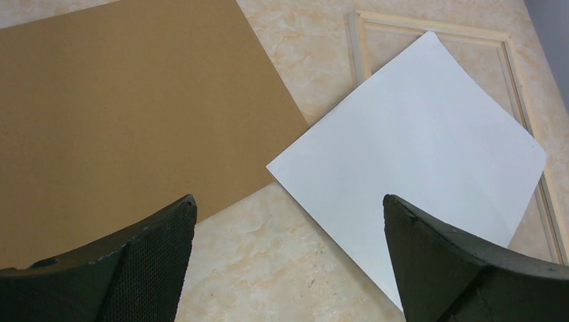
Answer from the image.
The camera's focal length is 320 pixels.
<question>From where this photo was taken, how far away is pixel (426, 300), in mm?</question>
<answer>Close to 102mm.</answer>
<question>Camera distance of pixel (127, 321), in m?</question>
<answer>That's 0.086m.</answer>
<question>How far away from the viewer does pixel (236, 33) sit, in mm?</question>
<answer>That's 457mm.</answer>
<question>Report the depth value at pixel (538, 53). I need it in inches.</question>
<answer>Estimated at 24.9in.</answer>
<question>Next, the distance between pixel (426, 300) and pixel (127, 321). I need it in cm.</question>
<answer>Somewhere around 8.9cm.</answer>
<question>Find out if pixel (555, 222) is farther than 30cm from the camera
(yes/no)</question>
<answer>yes</answer>
